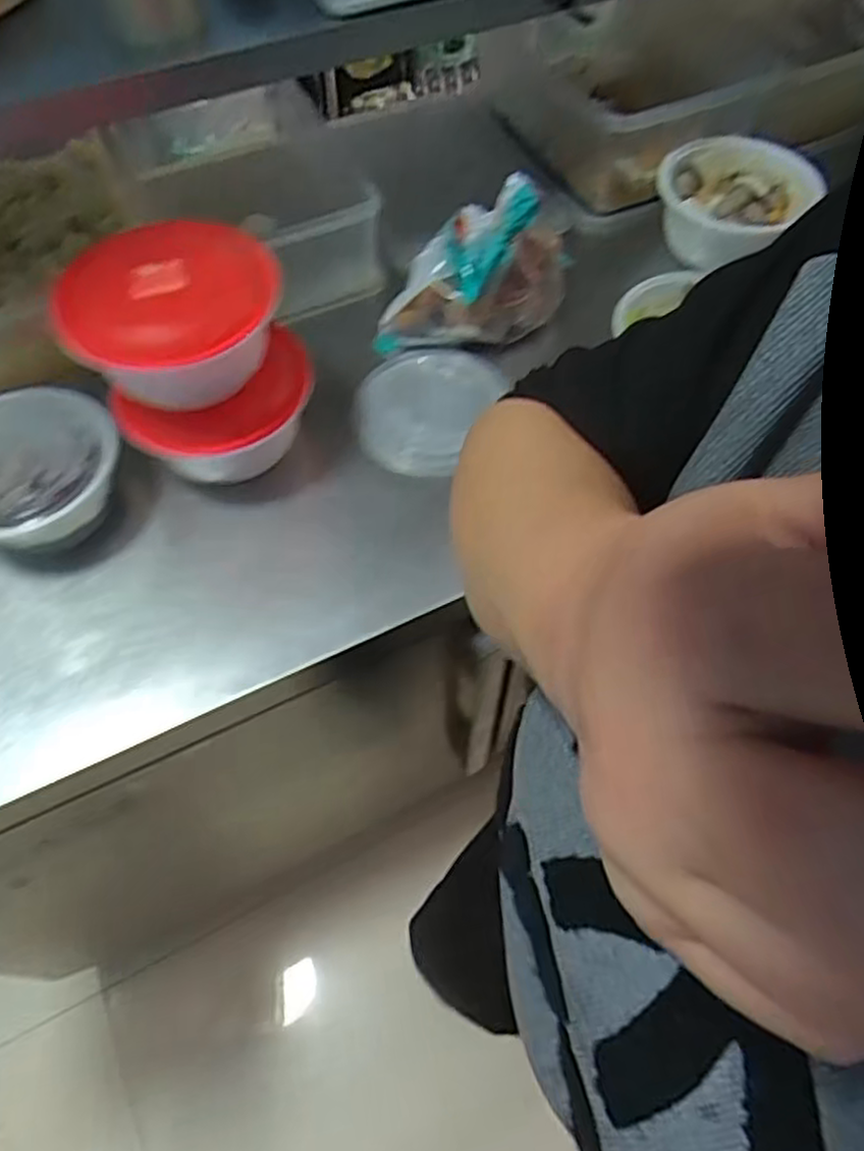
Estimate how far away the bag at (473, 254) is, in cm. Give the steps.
Endpoints: (380, 354), (543, 191)
Physical size ≈ 24.0 cm
Size in pixels = sqrt((543 - 380)^2 + (354 - 191)^2) = 231 px
Focal length ≈ 760 px
Distance from the camera = focal length * physical size / size in pixels = 760 * 24.0 / 231 = 79.0 cm
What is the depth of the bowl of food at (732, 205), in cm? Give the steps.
Endpoints: (656, 189), (827, 189)
Physical size ≈ 19.7 cm
Size in pixels = 827 - 656 = 171 px
Distance from the camera = focal length * physical size / size in pixels = 760 * 19.7 / 171 = 87.6 cm
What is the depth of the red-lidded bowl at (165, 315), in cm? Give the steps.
Endpoints: (49, 302), (280, 300)
Physical size ≈ 19.9 cm
Size in pixels = sqrt((280 - 49)^2 + (302 - 300)^2) = 231 px
Distance from the camera = focal length * physical size / size in pixels = 760 * 19.9 / 231 = 65.5 cm
